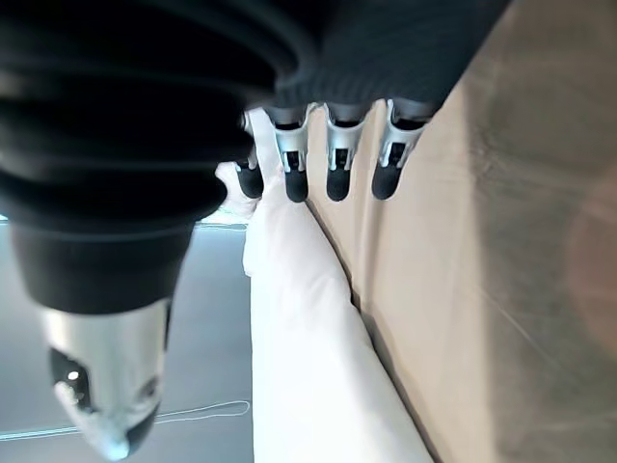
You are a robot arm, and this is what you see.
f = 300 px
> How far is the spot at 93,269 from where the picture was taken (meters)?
0.053
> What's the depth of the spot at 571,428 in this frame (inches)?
7.6
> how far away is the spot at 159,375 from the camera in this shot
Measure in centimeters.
7.7
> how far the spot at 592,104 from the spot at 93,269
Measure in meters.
0.280
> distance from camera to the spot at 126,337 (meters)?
0.063
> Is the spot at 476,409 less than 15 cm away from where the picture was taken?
No.
